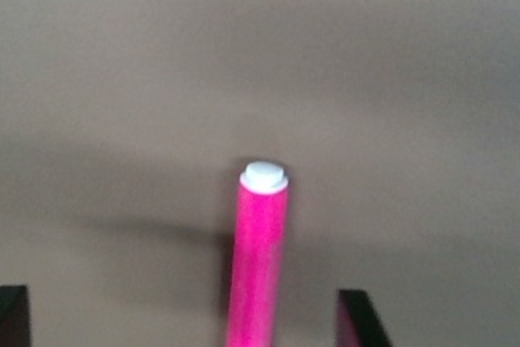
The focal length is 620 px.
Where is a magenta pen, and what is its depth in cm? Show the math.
Position in the image: (253, 301)
Edge pixels: (227, 313), (275, 317)
Apparent size = sqrt((275 - 227)^2 + (317 - 313)^2) = 48 px
Real size: about 1.6 cm
Distance = focal length * real size / apparent size = 620 * 1.6 / 48 = 20.7 cm
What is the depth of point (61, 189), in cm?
21.1
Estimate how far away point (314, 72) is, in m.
0.20
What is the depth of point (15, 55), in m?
0.20
